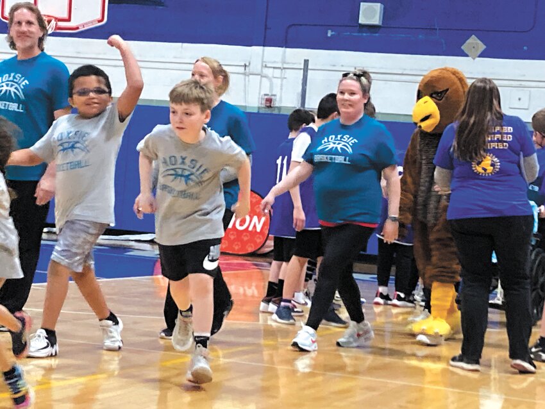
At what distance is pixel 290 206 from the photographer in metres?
6.97

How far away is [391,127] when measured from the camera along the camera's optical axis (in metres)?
10.9

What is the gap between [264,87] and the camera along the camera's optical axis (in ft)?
41.6

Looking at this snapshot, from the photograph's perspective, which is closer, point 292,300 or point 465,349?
point 465,349

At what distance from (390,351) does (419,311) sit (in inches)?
85.8

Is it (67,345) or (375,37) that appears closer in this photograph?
(67,345)

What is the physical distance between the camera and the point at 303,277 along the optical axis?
7.17 m

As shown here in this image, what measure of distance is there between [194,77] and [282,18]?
7.80 metres

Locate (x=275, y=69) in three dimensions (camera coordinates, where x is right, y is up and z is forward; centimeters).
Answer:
(4, 185, 1259)

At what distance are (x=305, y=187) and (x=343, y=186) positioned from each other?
177 centimetres

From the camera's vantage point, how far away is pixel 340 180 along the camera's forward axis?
512 cm

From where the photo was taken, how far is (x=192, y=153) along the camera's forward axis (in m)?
4.23

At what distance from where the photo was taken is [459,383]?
4469 millimetres

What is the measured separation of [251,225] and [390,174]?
6.05 meters

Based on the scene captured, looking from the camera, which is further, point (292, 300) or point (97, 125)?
point (292, 300)

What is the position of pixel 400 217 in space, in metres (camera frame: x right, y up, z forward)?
(0.82, -0.08, 5.93)

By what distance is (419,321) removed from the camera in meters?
5.98

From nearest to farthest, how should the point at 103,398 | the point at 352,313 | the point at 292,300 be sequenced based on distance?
the point at 103,398 → the point at 352,313 → the point at 292,300

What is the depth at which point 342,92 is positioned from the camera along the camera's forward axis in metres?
5.21

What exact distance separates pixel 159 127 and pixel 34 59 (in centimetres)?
94

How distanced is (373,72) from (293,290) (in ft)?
21.1

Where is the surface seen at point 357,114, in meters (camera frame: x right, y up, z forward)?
(0.48, 0.51, 5.23)

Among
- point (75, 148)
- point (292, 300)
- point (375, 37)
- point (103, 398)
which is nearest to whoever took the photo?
point (103, 398)
